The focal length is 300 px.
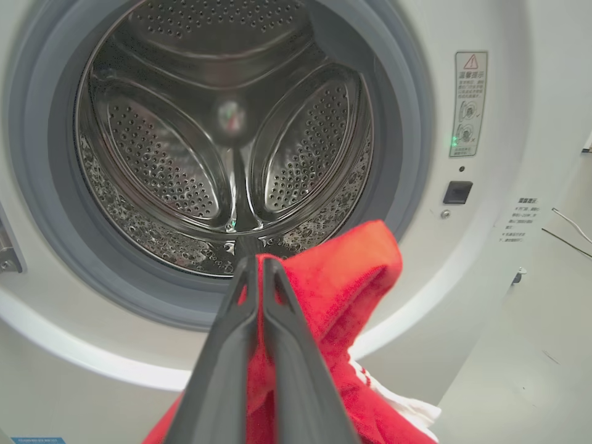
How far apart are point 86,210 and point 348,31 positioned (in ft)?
0.831

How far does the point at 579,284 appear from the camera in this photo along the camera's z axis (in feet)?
3.376

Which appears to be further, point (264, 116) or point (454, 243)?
point (264, 116)

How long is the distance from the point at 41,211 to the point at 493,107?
355 millimetres

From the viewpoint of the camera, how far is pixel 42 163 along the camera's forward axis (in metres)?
0.198

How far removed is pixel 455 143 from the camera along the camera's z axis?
0.255m

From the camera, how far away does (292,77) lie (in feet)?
1.687

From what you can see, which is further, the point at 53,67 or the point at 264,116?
the point at 264,116

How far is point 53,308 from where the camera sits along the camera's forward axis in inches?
9.91

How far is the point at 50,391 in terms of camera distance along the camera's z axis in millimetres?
273

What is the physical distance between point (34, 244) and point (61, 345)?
0.350 ft

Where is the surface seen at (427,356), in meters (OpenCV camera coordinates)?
(0.152, 0.156, 0.356)

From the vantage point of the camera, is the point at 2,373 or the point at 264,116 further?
the point at 264,116

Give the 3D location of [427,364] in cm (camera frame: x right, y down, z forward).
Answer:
(15.6, 17.1, 36.5)

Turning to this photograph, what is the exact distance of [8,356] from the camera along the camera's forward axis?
0.798ft

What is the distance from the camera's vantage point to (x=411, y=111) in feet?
0.755

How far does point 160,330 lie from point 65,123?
8.04 inches
